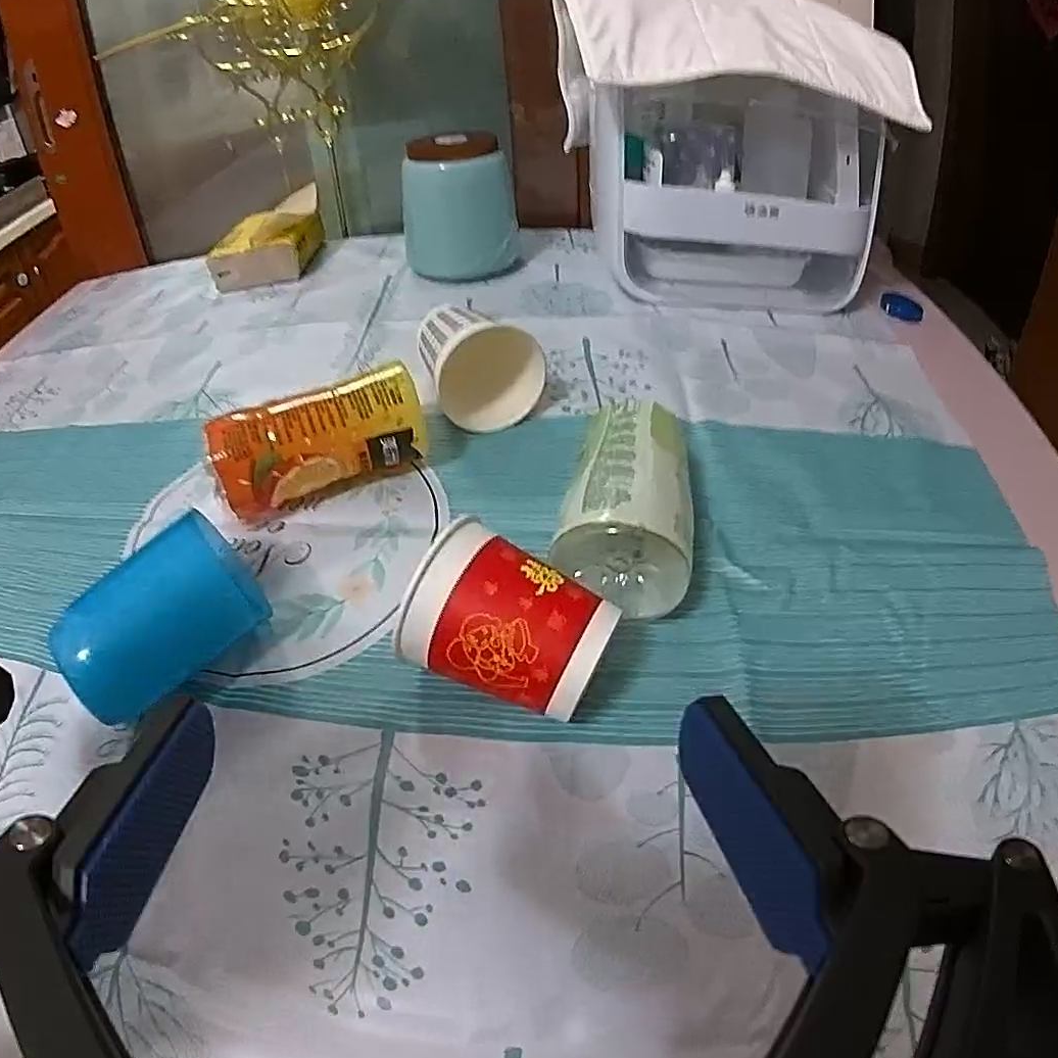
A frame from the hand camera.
Treated as a south-up map, would the red paper cup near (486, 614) lie to the north of the teal canister?
yes

With depth measured from the camera, does `depth(the red paper cup) < depth(the teal canister)` hold?
yes

If the only one of the teal canister and the red paper cup left unmoved is the one nearest the lens, is the teal canister left unmoved?
no

